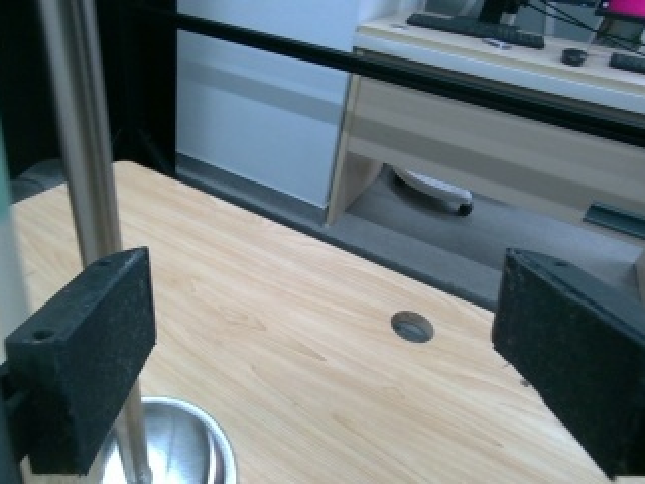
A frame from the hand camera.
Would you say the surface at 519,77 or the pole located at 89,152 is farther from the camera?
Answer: surface at 519,77
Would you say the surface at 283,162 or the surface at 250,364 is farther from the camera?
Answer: surface at 283,162
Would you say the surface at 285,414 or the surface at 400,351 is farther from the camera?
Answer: surface at 400,351
